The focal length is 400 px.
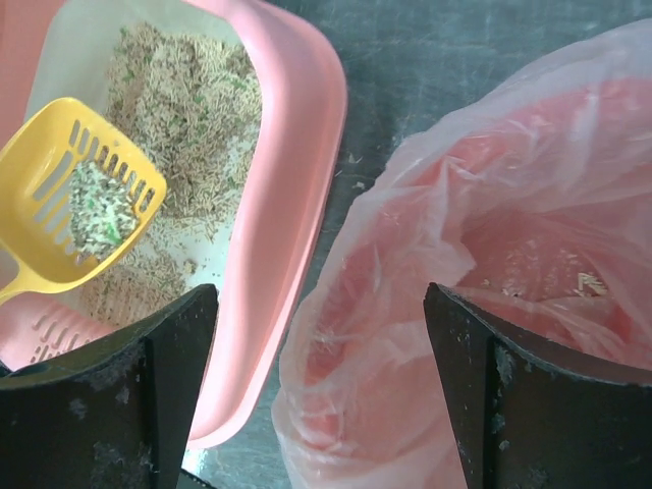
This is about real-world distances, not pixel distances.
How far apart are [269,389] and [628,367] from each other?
0.367 metres

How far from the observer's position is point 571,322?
0.317 m

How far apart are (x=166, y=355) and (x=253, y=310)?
0.169 metres

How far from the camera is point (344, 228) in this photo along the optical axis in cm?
15.5

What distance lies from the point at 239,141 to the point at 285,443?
29.8 centimetres

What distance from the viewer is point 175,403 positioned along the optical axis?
110 mm

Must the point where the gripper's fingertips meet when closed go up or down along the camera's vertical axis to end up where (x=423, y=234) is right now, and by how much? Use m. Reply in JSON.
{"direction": "up", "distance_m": 0.022}

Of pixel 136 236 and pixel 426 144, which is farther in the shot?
pixel 136 236

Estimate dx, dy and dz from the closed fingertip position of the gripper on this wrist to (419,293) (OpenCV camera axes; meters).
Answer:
(0.046, 0.005, 0.036)

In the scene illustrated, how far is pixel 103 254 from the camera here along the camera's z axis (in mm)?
272

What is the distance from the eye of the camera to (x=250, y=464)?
41.1cm

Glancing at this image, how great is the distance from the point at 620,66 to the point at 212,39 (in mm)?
333

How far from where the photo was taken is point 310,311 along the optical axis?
0.509 ft

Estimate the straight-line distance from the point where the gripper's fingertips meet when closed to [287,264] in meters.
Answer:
0.150

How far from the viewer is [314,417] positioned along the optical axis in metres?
0.154

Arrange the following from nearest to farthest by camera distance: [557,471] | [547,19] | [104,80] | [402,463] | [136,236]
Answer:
[557,471] → [402,463] → [136,236] → [547,19] → [104,80]

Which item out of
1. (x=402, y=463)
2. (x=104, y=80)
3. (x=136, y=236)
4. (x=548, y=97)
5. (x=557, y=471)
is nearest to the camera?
(x=557, y=471)

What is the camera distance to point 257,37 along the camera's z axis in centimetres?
21.8

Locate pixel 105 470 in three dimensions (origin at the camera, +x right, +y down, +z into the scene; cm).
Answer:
(-4.2, 4.4, 7.6)

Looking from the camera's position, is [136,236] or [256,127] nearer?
[136,236]

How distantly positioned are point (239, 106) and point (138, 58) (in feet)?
0.363

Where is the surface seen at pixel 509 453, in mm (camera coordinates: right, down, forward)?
(40, 45, 84)

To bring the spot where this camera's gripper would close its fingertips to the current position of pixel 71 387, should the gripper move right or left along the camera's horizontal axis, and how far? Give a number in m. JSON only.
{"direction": "left", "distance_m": 0.040}

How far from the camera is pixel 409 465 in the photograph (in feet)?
0.554

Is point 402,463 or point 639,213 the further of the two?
point 639,213

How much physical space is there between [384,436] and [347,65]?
0.313 m

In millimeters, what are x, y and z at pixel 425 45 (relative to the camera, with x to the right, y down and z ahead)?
(89, -176, 349)
